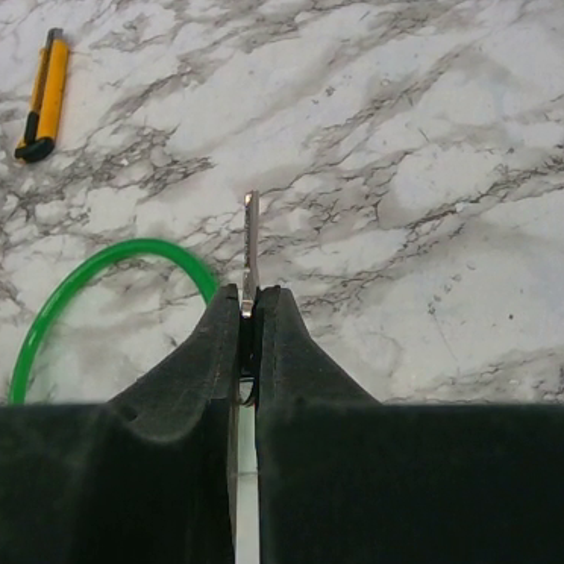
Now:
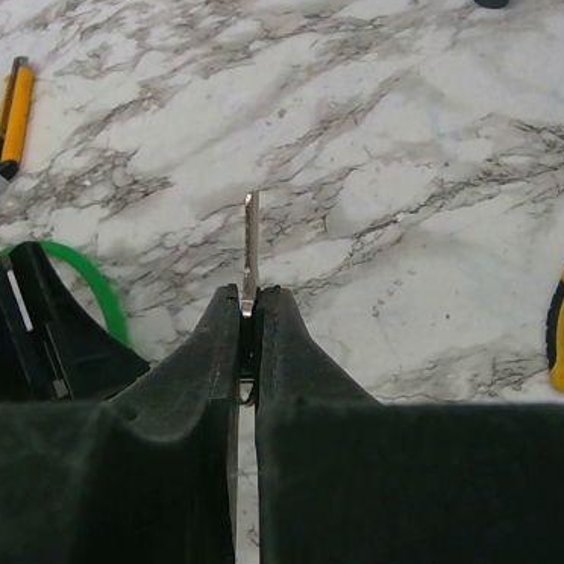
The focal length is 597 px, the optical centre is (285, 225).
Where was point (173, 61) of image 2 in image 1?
[214, 33]
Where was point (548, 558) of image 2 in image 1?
on the gripper
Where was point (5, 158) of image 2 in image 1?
[40, 135]
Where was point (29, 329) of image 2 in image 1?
moved
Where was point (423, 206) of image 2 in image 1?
[485, 196]
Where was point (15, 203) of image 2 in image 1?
[52, 182]
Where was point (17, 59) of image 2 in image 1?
[51, 31]
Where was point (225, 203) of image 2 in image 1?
[269, 187]
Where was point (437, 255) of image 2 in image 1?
[500, 249]
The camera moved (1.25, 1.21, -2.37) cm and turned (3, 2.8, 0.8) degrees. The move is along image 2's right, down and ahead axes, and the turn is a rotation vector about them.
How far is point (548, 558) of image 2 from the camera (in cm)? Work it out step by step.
Match in image 1: it moves with the camera, so can't triangulate
Estimated depth: about 3.0 cm
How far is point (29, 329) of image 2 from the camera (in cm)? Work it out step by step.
Match in image 1: it moved, so can't triangulate
Estimated depth: about 32.8 cm
